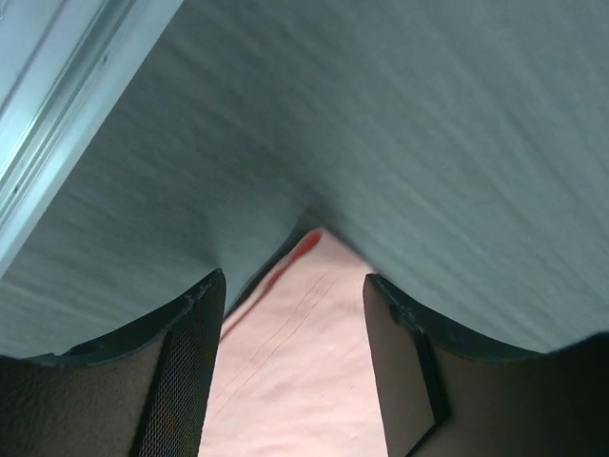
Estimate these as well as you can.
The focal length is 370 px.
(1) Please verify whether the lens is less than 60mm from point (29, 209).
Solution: no
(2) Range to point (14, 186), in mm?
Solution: 128mm
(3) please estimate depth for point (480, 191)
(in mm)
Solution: 172mm
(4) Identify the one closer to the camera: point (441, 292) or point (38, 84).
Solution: point (38, 84)
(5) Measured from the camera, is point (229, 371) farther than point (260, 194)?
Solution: yes
